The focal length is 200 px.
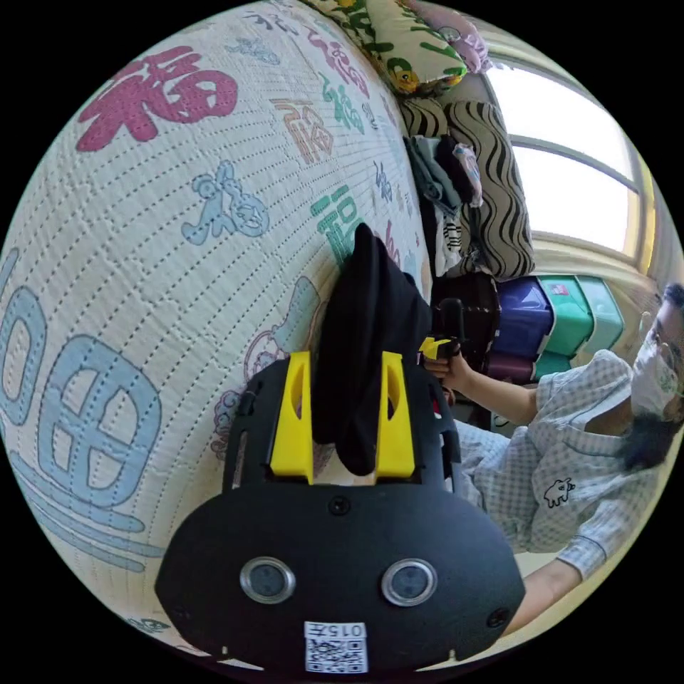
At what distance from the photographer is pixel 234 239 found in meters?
0.08

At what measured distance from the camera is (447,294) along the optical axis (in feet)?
2.76

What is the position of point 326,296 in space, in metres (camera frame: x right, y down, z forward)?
(-0.014, -0.041, 0.148)

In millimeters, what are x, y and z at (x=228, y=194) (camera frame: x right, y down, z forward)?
(-56, -74, 68)

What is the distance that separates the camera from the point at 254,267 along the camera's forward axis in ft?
0.30

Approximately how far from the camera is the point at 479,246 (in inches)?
28.80

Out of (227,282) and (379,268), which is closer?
(227,282)

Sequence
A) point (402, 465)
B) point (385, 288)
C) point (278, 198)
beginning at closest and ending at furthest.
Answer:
point (402, 465) < point (278, 198) < point (385, 288)

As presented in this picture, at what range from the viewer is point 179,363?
65mm

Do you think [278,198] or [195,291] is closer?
[195,291]

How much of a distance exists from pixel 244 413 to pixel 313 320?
3.12 inches

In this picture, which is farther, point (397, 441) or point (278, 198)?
point (278, 198)

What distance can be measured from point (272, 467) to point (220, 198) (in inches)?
4.59

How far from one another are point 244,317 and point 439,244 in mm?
680

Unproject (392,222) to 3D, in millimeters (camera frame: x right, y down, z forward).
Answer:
(68, -183, 248)

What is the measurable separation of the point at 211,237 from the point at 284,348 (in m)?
0.07

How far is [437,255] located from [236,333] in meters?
0.69

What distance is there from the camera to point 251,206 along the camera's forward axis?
0.266 ft

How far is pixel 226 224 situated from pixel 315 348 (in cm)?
9.6

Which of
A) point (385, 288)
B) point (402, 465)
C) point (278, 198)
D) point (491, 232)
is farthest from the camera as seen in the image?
point (491, 232)

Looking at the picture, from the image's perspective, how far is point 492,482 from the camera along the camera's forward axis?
29.9 centimetres

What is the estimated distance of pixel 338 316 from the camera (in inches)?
5.41

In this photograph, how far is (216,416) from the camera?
0.08 m
